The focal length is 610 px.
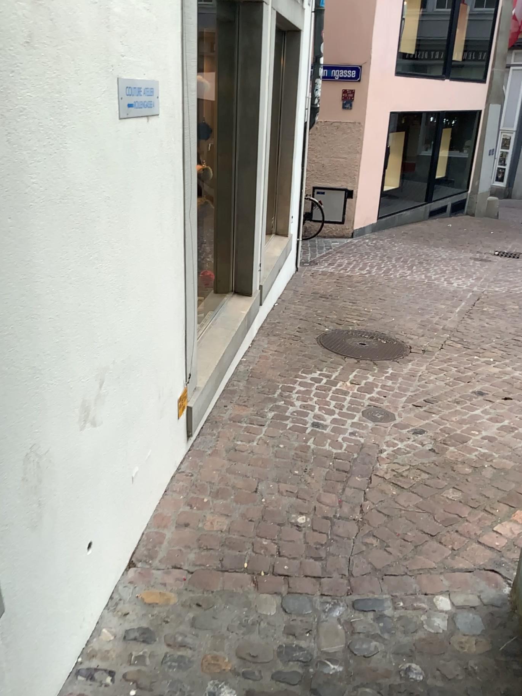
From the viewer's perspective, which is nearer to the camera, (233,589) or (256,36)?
(233,589)

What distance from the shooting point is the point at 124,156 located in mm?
1828

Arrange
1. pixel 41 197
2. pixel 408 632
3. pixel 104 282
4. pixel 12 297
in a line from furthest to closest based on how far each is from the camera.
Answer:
pixel 408 632, pixel 104 282, pixel 41 197, pixel 12 297

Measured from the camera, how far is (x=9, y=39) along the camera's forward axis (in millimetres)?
1159

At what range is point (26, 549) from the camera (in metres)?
1.39

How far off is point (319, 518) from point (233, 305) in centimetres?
205

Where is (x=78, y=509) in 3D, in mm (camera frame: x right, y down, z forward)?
(-511, 451, 1701)

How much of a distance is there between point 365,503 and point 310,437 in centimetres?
63

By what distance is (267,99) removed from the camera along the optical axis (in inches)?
160

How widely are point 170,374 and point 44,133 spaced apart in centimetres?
147

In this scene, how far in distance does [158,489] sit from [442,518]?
1214 millimetres

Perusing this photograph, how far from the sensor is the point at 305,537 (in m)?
2.47

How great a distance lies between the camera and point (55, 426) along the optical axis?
153 centimetres

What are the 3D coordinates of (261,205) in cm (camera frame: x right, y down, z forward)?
(1, -102, 438)

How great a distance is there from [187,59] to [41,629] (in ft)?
6.42

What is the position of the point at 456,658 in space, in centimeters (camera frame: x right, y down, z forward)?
(61, 97, 190)

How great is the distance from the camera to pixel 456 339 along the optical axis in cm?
498

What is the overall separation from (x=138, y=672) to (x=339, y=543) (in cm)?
96

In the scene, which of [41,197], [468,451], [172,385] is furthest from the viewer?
[468,451]

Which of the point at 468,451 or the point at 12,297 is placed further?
the point at 468,451

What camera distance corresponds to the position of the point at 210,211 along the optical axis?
173 inches

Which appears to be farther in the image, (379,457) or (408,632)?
(379,457)

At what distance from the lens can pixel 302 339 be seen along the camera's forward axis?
4780mm
